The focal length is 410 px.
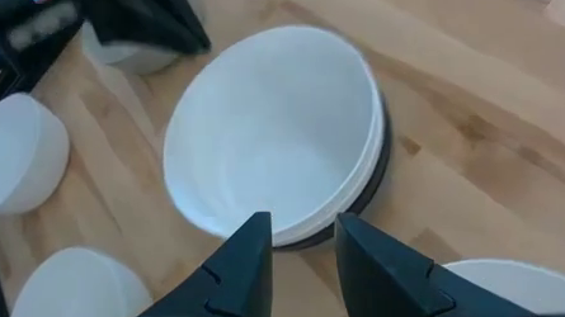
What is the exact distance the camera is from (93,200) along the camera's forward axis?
48.8 centimetres

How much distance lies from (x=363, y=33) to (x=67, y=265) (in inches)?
14.11

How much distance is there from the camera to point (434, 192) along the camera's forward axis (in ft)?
1.029

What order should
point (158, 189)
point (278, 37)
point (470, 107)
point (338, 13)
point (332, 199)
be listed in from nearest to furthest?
point (332, 199)
point (278, 37)
point (470, 107)
point (338, 13)
point (158, 189)

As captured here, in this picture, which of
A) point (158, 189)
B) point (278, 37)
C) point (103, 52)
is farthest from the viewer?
point (103, 52)

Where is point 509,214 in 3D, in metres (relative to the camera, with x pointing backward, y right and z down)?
(-0.286, 0.156, 0.039)

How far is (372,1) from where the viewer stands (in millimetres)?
394

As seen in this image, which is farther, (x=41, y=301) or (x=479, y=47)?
(x=41, y=301)

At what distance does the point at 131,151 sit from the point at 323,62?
0.955ft

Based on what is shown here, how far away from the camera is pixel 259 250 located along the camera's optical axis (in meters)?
0.080

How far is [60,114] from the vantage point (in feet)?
1.895

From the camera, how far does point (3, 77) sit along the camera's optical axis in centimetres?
64.0

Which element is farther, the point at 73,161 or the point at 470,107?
the point at 73,161

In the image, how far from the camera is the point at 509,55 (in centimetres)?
31.9

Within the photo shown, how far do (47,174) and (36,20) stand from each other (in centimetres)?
30.1

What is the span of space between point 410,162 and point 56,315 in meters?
0.377

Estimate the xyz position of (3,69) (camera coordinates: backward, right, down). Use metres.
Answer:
(-0.602, -0.415, -0.133)

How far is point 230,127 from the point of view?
33.0 cm

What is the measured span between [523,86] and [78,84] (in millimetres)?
545

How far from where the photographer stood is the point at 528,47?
31.5 centimetres

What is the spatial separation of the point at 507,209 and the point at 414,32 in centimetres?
16.9

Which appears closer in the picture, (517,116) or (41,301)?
(517,116)

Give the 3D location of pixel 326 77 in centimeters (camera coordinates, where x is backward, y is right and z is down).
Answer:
(-29.2, 3.1, -5.7)
